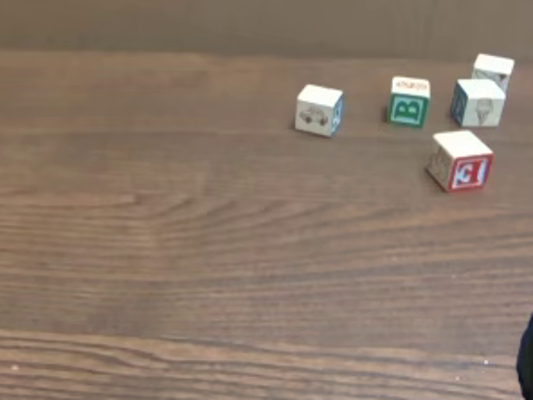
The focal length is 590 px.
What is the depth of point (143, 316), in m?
0.314
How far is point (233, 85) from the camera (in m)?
0.556
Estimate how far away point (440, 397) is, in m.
0.269
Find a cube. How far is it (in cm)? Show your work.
Position in the image: (461, 159)
Edge pixels: (453, 191), (467, 133)
Apparent span = sqrt((467 - 453)^2 + (191 - 133)^2) = 60 px
Actual span ≈ 4.2 cm
Distance from the camera = focal length * actual span / apparent span = 590 * 4.2 / 60 = 41.3 cm
